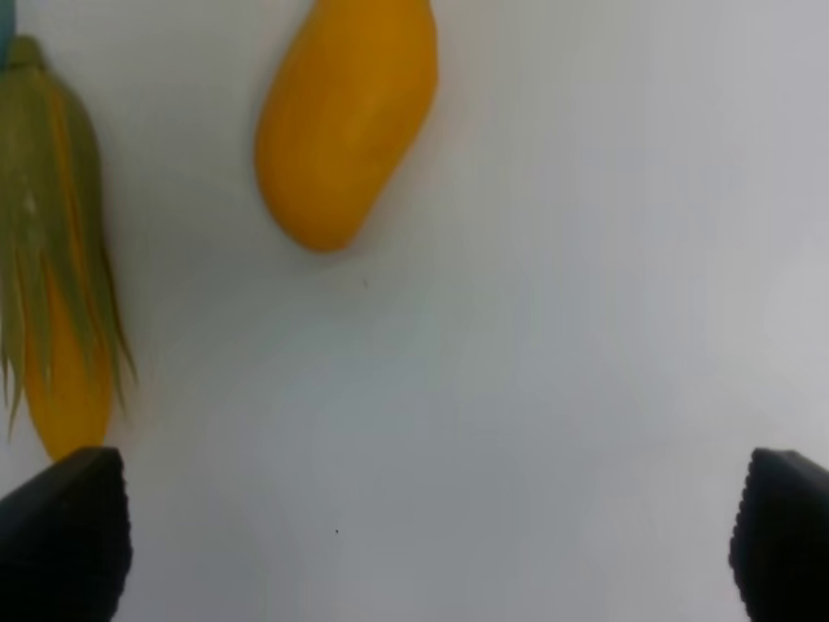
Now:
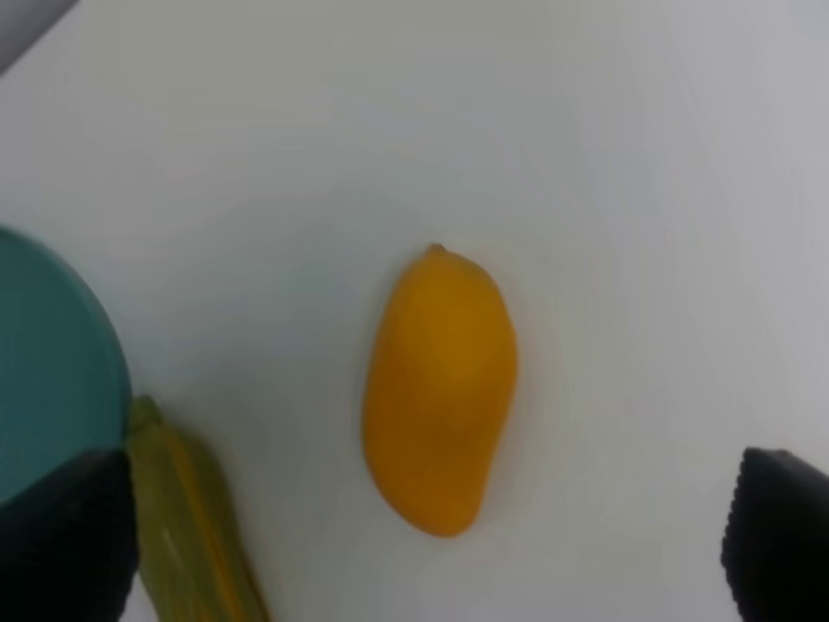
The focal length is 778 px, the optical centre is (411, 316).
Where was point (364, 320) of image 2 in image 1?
[286, 23]
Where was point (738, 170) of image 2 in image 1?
out of view
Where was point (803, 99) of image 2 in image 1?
out of view
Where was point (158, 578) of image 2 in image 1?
[6, 219]
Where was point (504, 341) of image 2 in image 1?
[427, 70]
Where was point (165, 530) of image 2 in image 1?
[27, 175]
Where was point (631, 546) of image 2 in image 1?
[486, 305]
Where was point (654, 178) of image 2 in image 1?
out of view
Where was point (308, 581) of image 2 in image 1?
[169, 273]
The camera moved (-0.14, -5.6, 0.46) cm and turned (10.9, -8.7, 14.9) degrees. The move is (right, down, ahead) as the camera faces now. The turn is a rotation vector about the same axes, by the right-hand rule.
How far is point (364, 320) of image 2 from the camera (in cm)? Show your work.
In image 1: (286, 23)
Lens distortion: small
With the camera's turn undone = (286, 23) rotated by (-10.9, 8.7, -14.9) degrees = (359, 209)
Parallax in y = 209 - 320 = -111 px
Pixels from centre = 209 - 316 = -107 px
Depth = (focal length * move down - pixels from centre * move ahead) / parallax = (778 * (-5.6) - (-107) * 0.46) / (-111) = (-4356.8 - (-49.22)) / (-111) = -4307.58 / (-111) = 38.8 cm
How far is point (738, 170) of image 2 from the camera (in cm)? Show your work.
In image 1: out of view, so can't triangulate
Depth ~ 35.1 cm
